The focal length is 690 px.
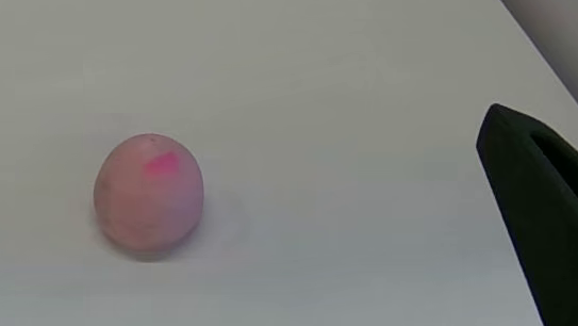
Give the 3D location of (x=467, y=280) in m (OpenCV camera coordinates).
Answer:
(0.086, 0.059, 0.368)

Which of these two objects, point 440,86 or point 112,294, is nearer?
point 112,294

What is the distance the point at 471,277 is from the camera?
0.369 metres

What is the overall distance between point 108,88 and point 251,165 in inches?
4.91

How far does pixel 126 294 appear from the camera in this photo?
33.0 cm

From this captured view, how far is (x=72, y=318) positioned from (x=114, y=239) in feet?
0.151

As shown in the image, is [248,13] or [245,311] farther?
[248,13]

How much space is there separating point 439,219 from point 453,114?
108mm

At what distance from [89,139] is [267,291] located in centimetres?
15.9

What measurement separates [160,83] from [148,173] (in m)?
0.173

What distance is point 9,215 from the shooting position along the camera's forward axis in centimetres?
36.2

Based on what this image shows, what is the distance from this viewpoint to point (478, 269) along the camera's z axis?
0.375 m

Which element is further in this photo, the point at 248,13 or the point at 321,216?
the point at 248,13

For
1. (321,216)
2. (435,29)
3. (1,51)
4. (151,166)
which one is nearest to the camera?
(151,166)

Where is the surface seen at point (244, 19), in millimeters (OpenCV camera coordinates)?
(-38, -117, 565)

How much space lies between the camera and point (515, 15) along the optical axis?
2.178 ft

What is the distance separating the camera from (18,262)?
0.336 m

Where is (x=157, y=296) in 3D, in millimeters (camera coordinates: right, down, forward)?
(-65, 66, 333)

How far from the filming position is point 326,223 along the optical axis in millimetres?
388

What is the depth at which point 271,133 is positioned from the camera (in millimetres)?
446

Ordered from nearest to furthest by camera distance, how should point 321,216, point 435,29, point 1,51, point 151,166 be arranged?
point 151,166 < point 321,216 < point 1,51 < point 435,29

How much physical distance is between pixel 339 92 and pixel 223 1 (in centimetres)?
15.7

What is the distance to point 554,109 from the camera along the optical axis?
1.645 ft
